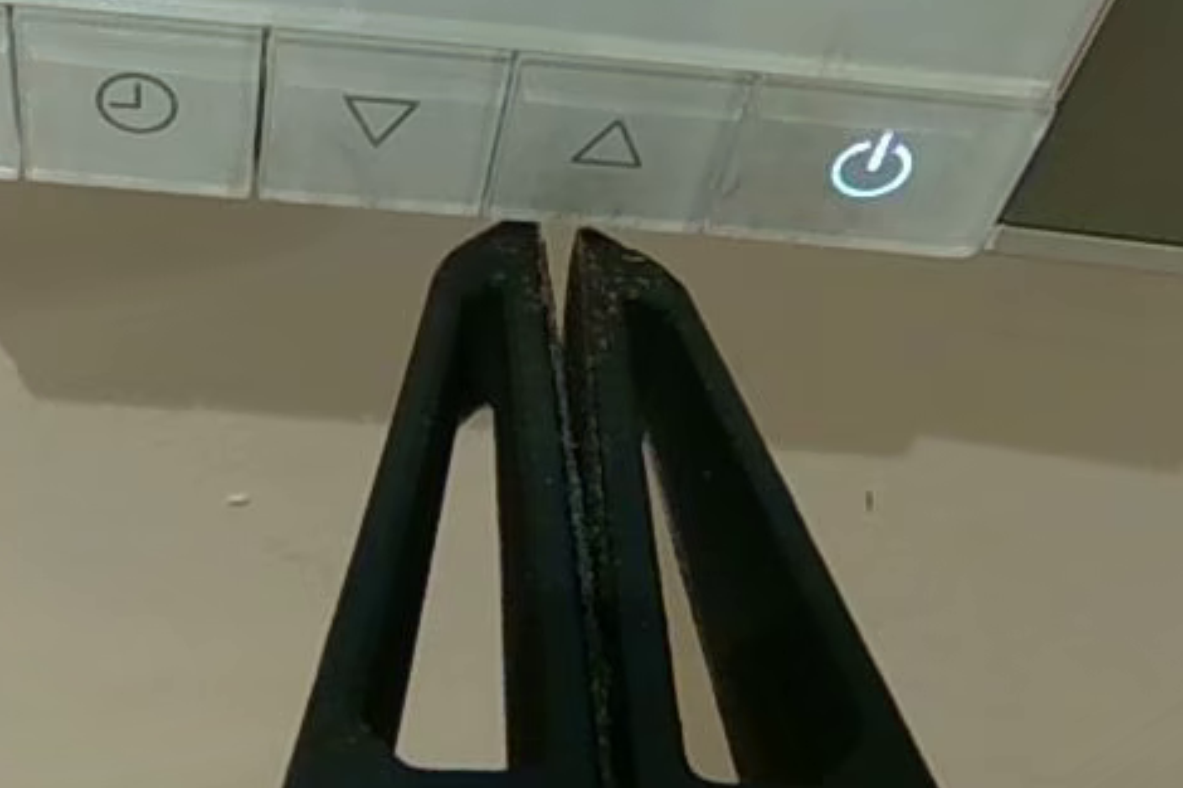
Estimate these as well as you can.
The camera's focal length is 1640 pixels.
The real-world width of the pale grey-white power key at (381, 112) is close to 1.6 centimetres.
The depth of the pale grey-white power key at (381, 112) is 11.1 centimetres.
